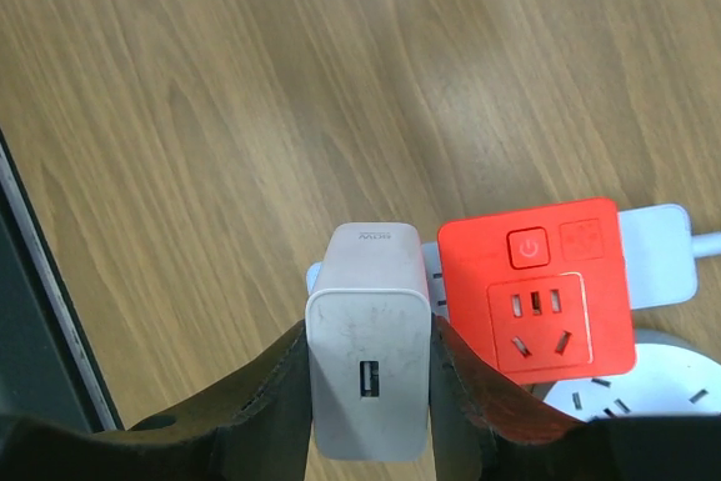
Operator: To close the gap between the white USB charger plug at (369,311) and the red cube adapter by moving only the white USB charger plug, which way should the arm slide it in the image, right or left?
a. right b. left
Robot: a
Operator: If I pad the canvas so the red cube adapter ends up centred, which side needs no padding, right or left?
a. left b. right
Robot: a
